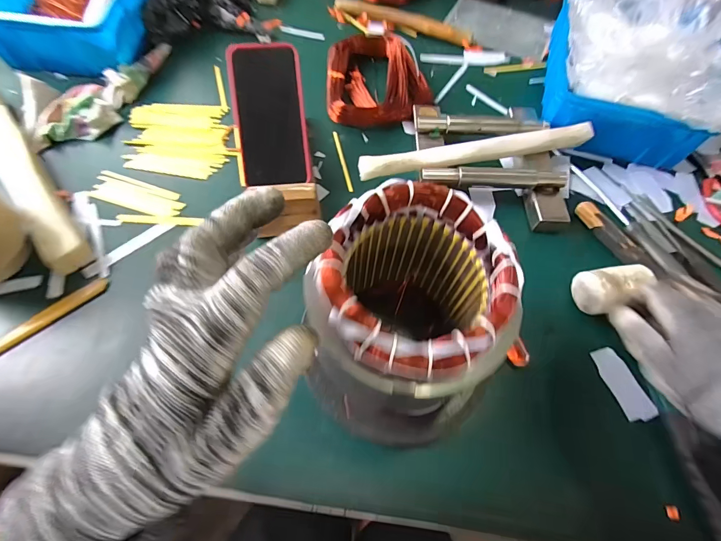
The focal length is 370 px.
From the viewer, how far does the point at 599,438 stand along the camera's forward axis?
0.38m

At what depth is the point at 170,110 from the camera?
544mm

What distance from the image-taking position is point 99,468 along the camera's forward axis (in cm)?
14.5

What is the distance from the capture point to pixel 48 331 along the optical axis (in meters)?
0.39

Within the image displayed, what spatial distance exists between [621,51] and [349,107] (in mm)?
337

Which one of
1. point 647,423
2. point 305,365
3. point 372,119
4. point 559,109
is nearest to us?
point 305,365

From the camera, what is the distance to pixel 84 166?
512mm

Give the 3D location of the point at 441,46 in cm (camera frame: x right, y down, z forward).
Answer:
(14.0, -38.8, 64.0)

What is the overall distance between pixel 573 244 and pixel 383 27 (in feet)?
1.60

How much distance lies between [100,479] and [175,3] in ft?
2.31

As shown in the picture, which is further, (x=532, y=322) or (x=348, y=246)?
(x=532, y=322)

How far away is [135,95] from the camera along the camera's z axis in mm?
552

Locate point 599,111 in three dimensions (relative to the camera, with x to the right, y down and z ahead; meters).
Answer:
(0.295, -0.196, 0.456)

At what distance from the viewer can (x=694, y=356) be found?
24.8 cm

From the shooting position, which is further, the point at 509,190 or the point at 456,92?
the point at 456,92

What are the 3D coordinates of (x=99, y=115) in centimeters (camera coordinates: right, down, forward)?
(-36.2, -21.4, 51.1)

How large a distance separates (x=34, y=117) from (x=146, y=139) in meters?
0.16

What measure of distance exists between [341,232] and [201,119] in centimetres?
41.4

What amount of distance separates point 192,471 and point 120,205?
435 millimetres

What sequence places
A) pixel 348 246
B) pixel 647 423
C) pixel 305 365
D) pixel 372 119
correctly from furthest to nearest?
pixel 372 119 → pixel 647 423 → pixel 348 246 → pixel 305 365

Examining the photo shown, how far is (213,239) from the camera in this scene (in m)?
0.17

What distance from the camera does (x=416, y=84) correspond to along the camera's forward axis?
55.4 centimetres

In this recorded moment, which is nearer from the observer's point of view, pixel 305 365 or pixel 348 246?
pixel 305 365
